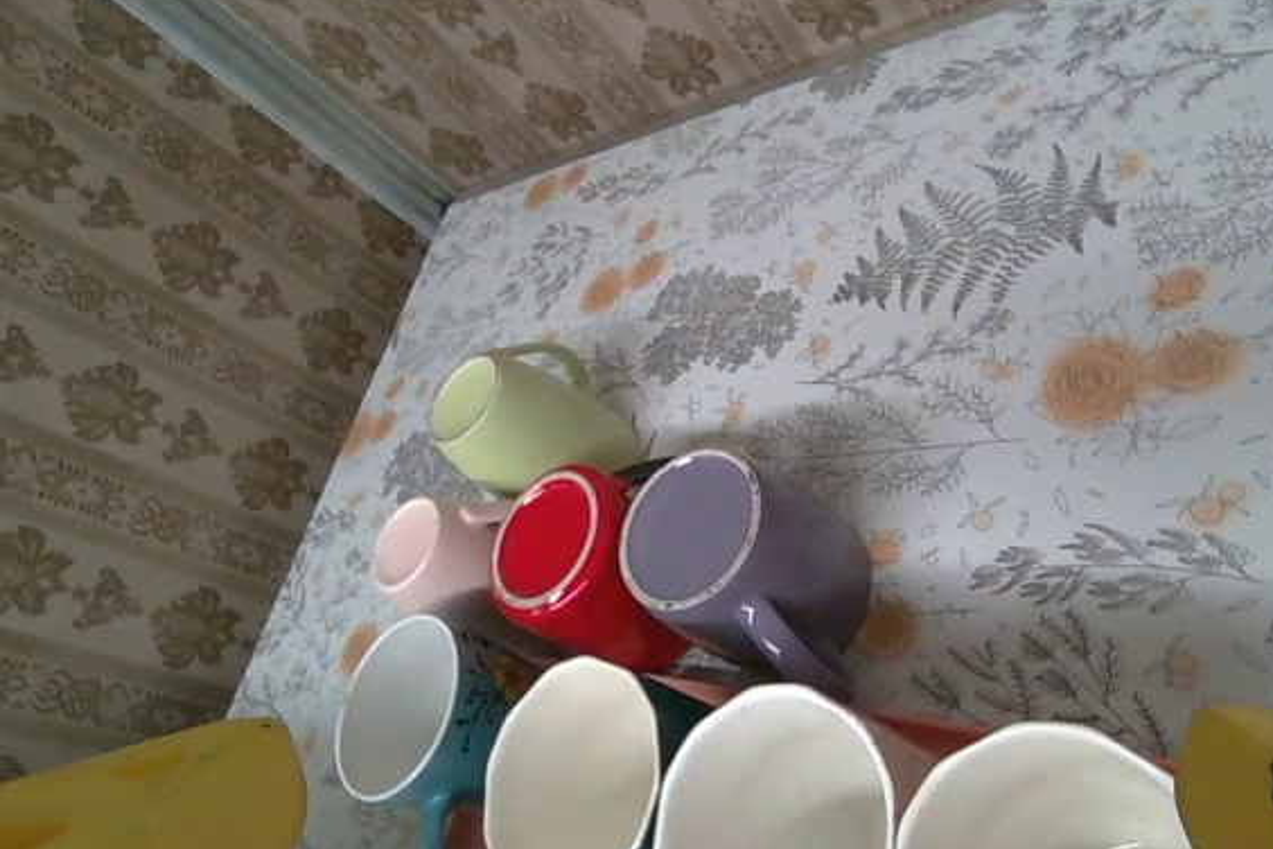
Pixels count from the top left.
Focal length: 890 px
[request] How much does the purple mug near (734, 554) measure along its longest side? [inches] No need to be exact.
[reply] approximately 5 inches
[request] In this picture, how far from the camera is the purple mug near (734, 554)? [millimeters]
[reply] approximately 349 millimeters
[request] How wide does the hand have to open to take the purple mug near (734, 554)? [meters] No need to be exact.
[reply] approximately 0.08 meters
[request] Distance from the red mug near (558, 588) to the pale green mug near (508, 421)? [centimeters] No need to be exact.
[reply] approximately 11 centimeters
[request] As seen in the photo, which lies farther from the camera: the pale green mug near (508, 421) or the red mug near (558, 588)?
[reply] the pale green mug
